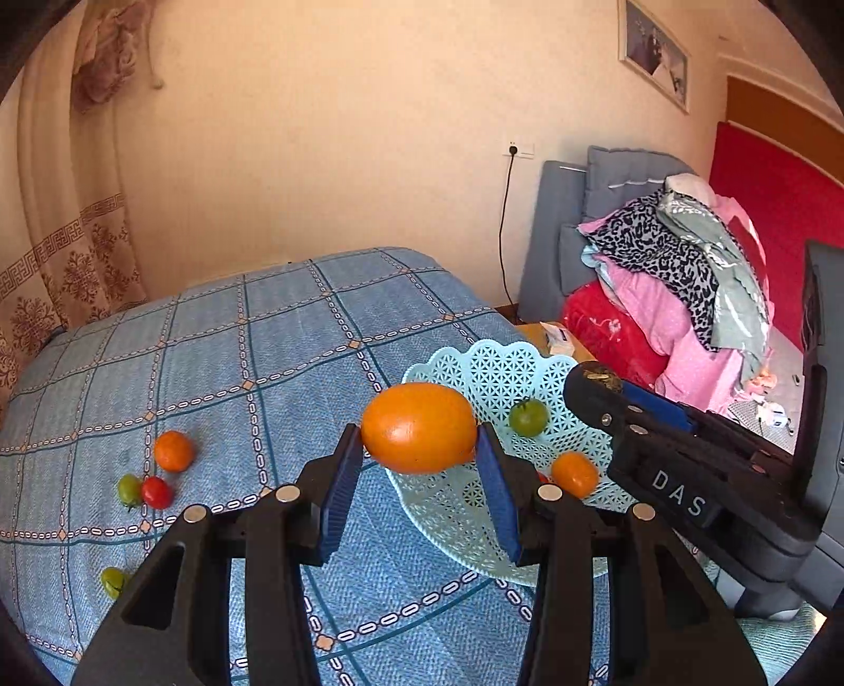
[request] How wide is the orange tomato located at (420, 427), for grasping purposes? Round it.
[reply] 4 centimeters
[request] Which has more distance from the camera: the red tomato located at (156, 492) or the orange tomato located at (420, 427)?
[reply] the red tomato
